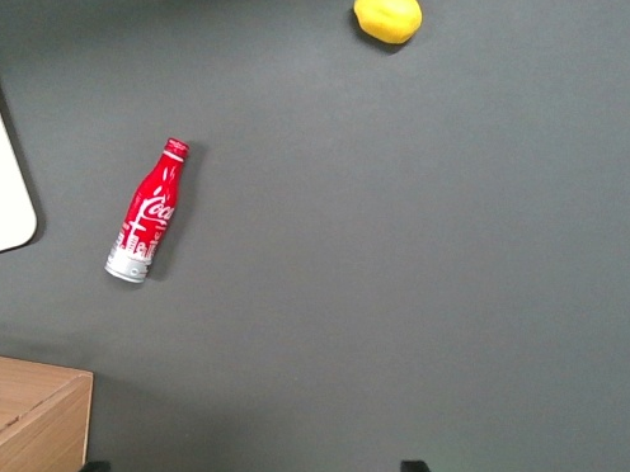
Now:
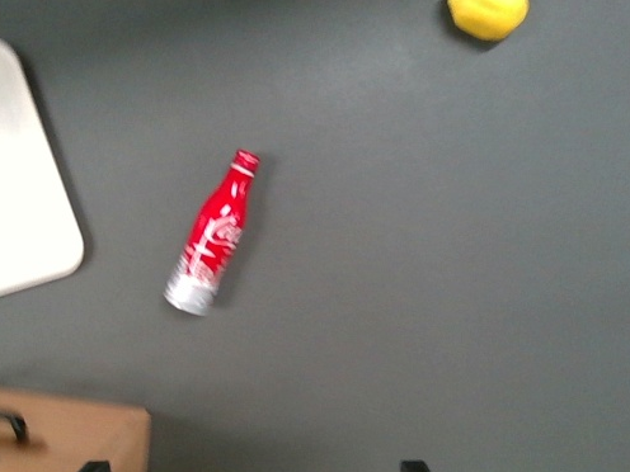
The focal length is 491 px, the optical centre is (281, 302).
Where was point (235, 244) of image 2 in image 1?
[165, 220]
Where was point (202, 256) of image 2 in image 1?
[136, 231]
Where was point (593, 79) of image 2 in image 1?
[489, 79]
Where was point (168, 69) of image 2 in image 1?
[110, 66]
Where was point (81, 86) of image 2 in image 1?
[35, 81]
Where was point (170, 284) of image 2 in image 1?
[109, 256]
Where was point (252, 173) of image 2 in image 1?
[181, 158]
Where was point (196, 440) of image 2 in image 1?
[134, 400]
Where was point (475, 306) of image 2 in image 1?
[386, 282]
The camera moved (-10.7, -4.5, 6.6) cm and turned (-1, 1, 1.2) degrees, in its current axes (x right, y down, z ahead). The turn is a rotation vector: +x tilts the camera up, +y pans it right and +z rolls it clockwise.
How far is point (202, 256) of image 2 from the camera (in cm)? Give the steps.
Same point in image 1: (136, 231)
Lens distortion: small
With the camera's turn undone = (136, 231) rotated by (1, -1, -1.2) degrees = (125, 225)
Disparity in x = 125 − 202 = -77 px
Pixels from centre = 125 − 281 = -156 px
Depth = (focal length × move right − pixels from centre × move ahead) ÷ disparity = (491 × (-10.7) − (-156) × 6.6) ÷ (-77) = (-5253.7 − (-1029.6)) ÷ (-77) = -4224.1 ÷ (-77) = 54.9 cm
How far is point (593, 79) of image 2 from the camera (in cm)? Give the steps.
Same point in image 1: (489, 79)
Lens distortion: small
With the camera's turn undone = (489, 79) rotated by (1, -1, -1.2) degrees = (476, 66)
Disparity in x = 476 − 593 = -117 px
Pixels from centre = 476 − 281 = 195 px
Depth = (focal length × move right − pixels from centre × move ahead) ÷ disparity = (491 × (-10.7) − 195 × 6.6) ÷ (-117) = (-5253.7 − 1287) ÷ (-117) = -6540.7 ÷ (-117) = 55.9 cm
